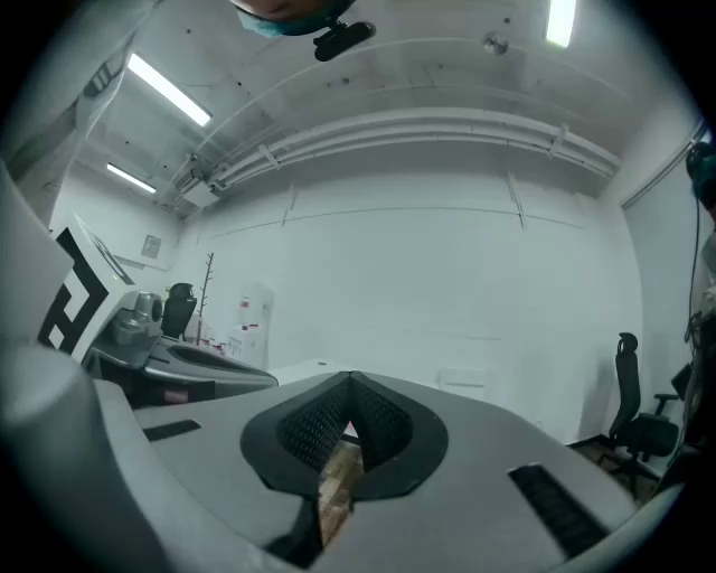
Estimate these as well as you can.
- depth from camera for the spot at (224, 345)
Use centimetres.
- 169.1 cm.
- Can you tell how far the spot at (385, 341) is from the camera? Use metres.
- 1.292 m.
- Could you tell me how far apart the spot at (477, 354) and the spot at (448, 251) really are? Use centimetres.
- 82.5 cm.
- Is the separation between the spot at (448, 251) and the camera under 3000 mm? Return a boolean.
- True
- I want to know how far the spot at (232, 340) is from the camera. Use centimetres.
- 147.9 cm.
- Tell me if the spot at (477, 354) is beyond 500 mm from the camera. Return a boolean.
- True
